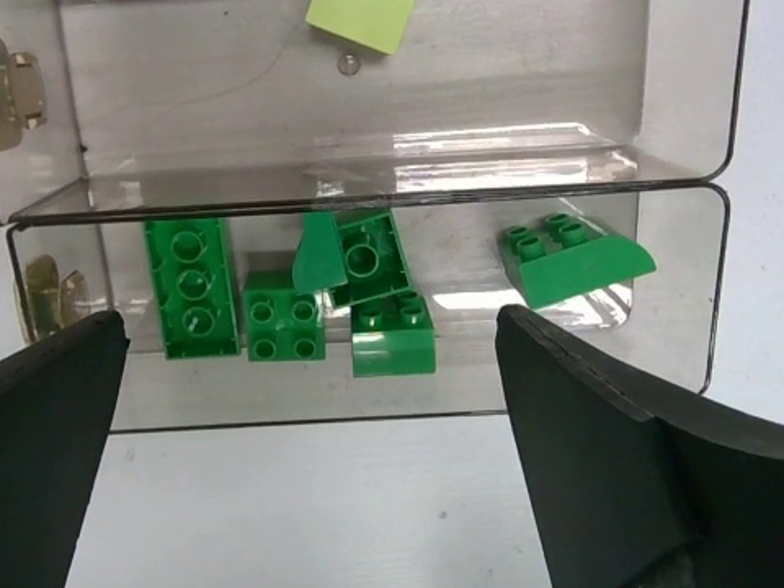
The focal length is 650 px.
<question>If the photo were rotated 180 degrees, which side would the green brick @ (188, 250) end up on, right or left?</question>
<answer>right</answer>
<question>Which direction, left or right, do you sweep the green brick @ (188, 250) to get it farther from the gripper, as the camera sees it?</question>
<answer>left</answer>
